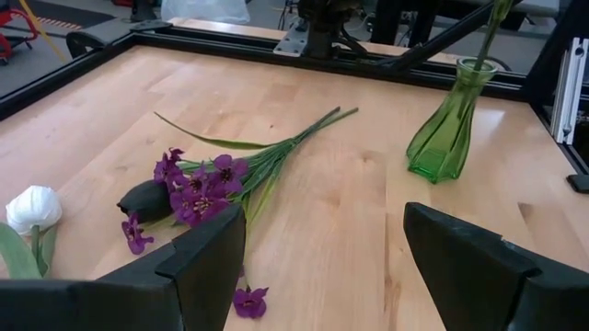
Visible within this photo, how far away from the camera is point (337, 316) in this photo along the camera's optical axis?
0.223 m

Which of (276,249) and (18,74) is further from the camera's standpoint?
(18,74)

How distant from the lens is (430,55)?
47.9 centimetres

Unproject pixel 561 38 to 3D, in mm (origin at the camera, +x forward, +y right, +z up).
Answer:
(426, 382, 188)

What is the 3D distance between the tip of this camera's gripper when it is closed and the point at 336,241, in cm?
17.2

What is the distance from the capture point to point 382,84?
0.511 metres

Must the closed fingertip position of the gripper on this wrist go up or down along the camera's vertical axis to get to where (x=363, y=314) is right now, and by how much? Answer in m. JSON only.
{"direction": "down", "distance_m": 0.092}

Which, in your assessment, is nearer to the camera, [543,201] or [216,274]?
[216,274]

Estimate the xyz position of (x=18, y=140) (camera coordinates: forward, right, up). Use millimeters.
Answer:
(354, -334, 34)

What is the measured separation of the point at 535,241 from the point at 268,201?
0.261 metres

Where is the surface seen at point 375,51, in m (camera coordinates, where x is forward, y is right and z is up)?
(0.620, 0.165, 0.245)

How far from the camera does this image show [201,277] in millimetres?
70

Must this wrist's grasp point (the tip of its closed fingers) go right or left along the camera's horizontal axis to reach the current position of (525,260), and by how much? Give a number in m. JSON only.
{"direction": "right", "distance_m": 0.039}

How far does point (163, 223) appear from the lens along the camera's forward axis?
0.902 ft

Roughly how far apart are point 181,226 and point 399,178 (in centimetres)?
23.7

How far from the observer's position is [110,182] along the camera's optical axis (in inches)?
12.26

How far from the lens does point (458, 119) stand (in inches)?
11.17

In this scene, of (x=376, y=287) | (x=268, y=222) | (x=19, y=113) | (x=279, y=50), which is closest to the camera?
(x=376, y=287)

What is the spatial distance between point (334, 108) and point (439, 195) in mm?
198

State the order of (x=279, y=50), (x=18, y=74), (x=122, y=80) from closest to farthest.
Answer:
(x=122, y=80), (x=279, y=50), (x=18, y=74)

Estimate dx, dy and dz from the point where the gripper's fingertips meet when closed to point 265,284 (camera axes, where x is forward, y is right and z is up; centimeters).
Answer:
(12.9, -3.5, -7.4)

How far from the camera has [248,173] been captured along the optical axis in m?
0.288

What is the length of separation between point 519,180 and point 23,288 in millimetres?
429

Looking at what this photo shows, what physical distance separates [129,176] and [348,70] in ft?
1.267

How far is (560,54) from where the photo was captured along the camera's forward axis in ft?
1.433

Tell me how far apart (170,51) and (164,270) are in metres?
0.601

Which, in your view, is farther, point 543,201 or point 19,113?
point 19,113
